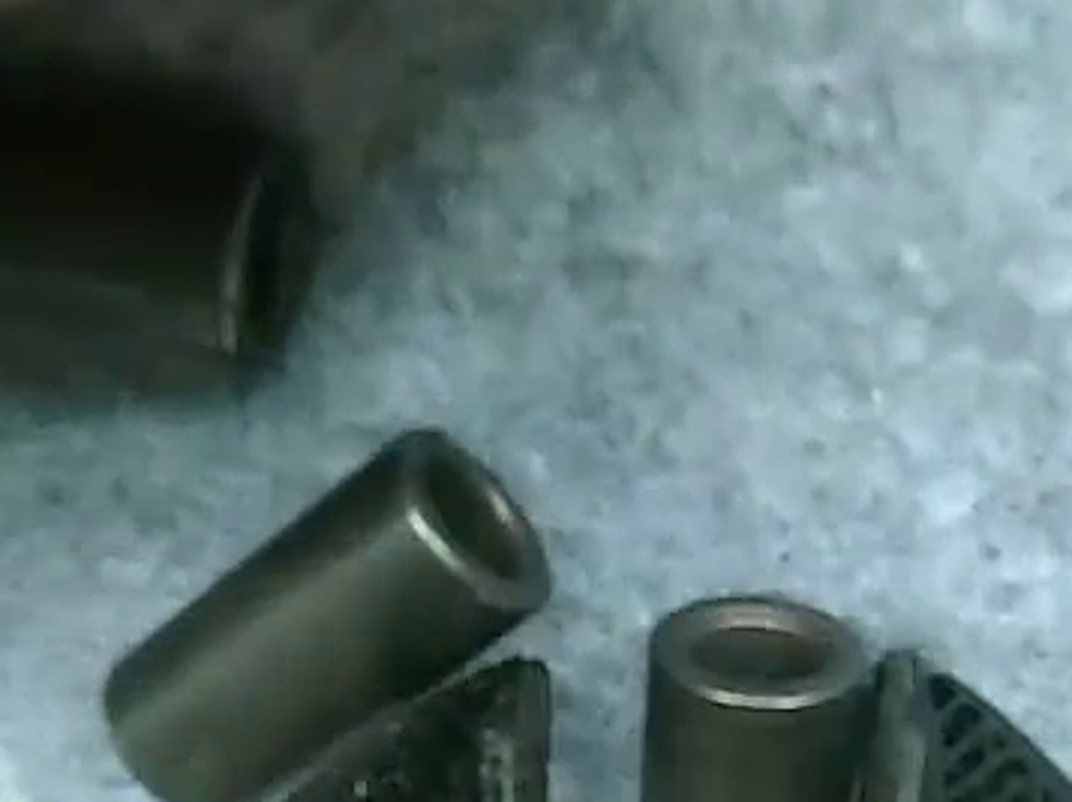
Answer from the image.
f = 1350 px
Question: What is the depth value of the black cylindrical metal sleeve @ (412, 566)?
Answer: 104 mm or so.

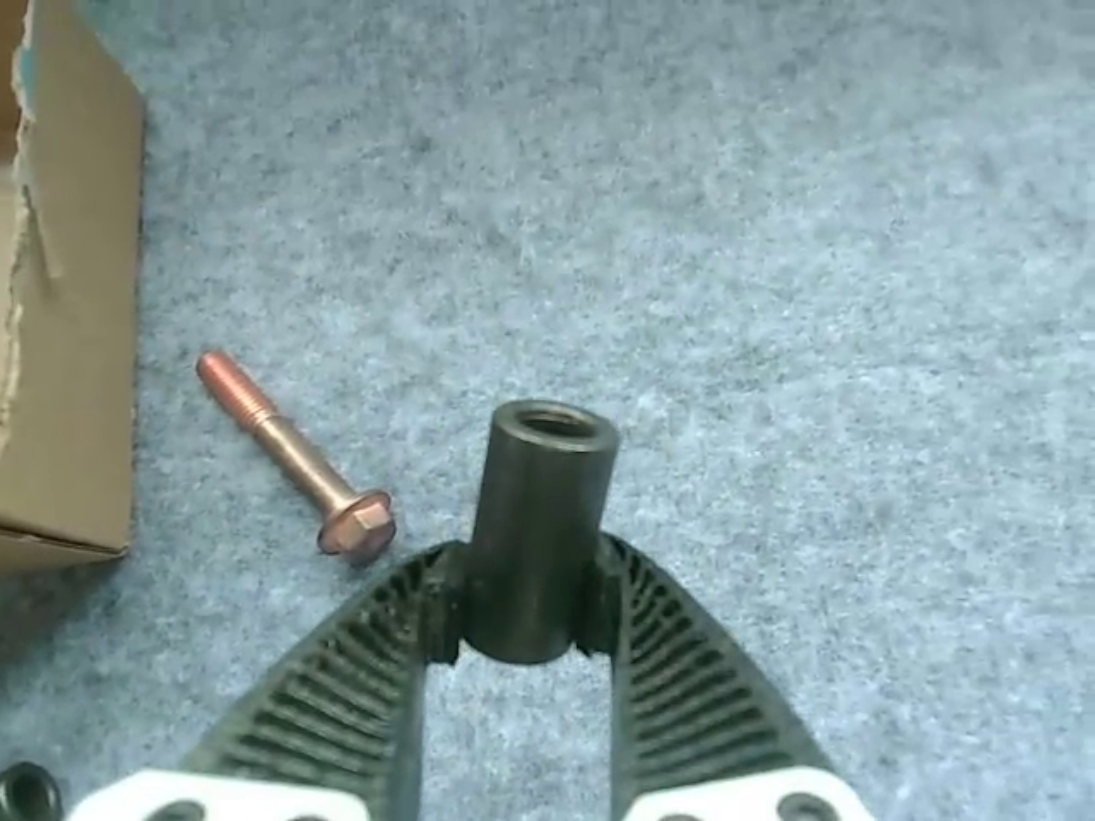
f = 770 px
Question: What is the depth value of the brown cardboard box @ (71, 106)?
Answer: 202 mm or so.

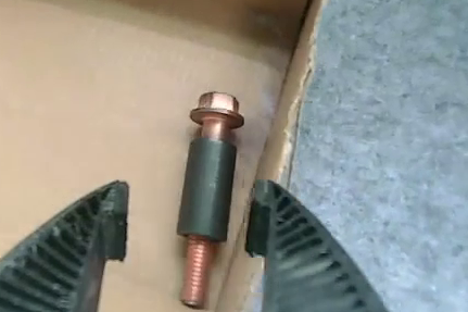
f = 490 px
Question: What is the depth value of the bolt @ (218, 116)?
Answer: 184 mm or so.

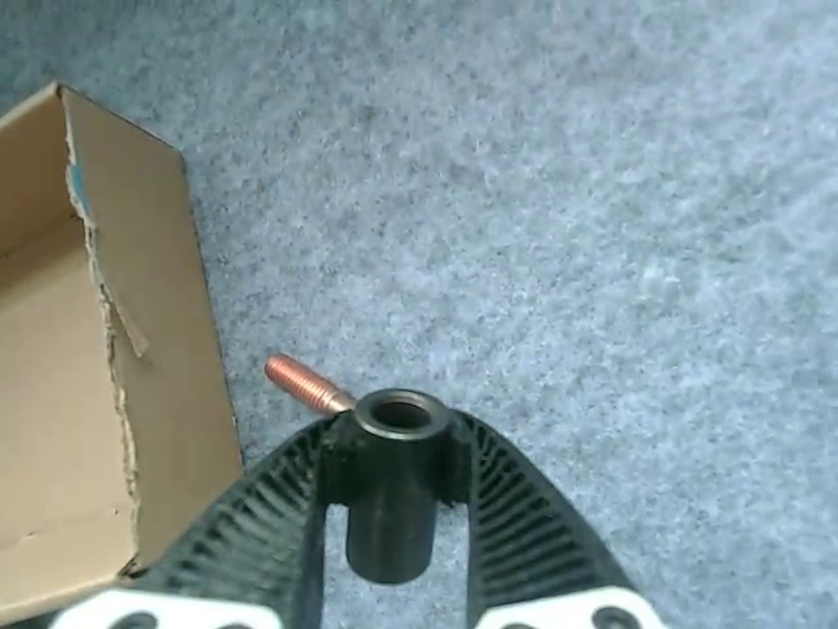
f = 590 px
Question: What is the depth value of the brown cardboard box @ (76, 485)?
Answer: 225 mm or so.

